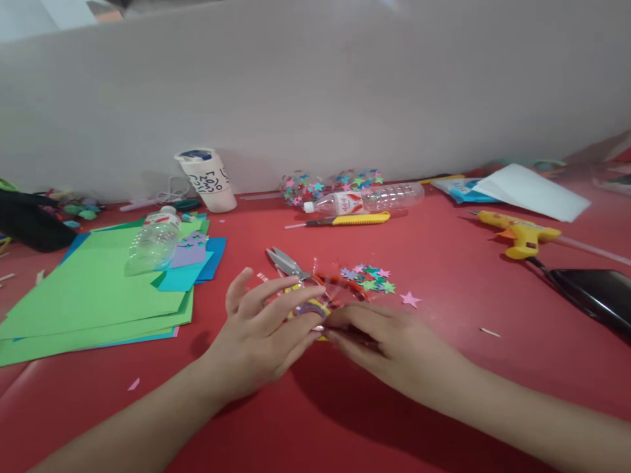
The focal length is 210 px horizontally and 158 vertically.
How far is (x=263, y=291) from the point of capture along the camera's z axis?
0.554 ft

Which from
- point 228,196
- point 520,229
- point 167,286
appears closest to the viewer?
point 167,286

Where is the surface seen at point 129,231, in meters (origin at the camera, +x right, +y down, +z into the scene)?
(-0.442, -0.015, 0.430)

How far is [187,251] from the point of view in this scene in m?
0.369

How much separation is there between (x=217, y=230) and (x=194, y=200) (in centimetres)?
18.7

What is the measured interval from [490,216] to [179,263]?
566mm

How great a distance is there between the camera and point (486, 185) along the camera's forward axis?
50.7cm

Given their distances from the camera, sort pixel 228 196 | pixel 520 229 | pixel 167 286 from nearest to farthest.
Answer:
pixel 167 286, pixel 520 229, pixel 228 196

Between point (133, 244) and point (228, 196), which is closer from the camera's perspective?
point (133, 244)

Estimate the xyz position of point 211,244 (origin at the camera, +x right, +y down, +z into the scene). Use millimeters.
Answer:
(-209, 21, 389)

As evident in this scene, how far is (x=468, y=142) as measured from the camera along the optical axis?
1839 mm

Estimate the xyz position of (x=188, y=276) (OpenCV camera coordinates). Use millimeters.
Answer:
(-214, 89, 322)

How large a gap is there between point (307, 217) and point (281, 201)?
0.118m

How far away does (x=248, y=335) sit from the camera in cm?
15.5

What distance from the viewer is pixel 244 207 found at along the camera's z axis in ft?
1.707

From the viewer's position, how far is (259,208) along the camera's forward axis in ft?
1.682

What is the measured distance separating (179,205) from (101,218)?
8.97 inches

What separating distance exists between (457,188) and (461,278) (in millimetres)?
321

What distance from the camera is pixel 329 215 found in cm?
47.8

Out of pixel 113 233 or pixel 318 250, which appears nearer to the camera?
pixel 318 250

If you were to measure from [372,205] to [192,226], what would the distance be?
0.411 metres

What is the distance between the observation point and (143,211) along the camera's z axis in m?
0.508
